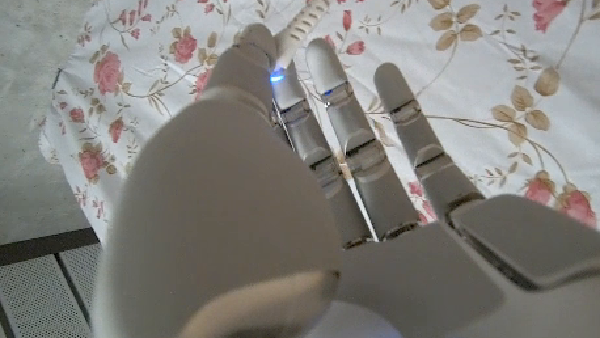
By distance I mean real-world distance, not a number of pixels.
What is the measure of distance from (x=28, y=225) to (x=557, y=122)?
1530 millimetres

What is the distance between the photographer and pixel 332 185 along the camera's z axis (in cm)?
13.0

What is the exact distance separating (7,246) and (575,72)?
5.270 feet

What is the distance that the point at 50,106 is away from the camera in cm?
69.6

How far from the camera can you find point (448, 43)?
0.986ft

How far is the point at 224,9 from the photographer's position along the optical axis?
0.455 metres

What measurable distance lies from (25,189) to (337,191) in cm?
127.6

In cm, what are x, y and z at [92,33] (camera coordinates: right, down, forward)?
(-42.6, -25.7, 62.9)

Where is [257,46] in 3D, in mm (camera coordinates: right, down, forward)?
(-16, -43, 112)

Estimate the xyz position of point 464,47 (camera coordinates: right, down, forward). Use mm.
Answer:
(171, -115, 294)

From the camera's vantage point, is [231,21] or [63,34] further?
[63,34]

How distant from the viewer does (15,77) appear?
2.524ft

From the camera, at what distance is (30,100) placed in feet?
2.720

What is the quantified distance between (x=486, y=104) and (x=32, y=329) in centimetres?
139.0

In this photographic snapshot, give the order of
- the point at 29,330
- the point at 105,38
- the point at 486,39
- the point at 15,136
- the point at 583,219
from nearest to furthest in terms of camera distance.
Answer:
1. the point at 583,219
2. the point at 486,39
3. the point at 105,38
4. the point at 15,136
5. the point at 29,330

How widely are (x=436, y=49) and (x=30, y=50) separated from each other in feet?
3.034

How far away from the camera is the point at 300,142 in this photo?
137mm

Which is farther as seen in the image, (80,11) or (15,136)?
(15,136)

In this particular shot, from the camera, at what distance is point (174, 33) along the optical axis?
50.6 centimetres

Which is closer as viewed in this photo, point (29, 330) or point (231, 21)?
point (231, 21)

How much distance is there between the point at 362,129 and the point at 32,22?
0.919m

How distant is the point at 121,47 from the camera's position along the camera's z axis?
22.75 inches

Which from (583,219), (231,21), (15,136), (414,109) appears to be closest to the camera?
(414,109)
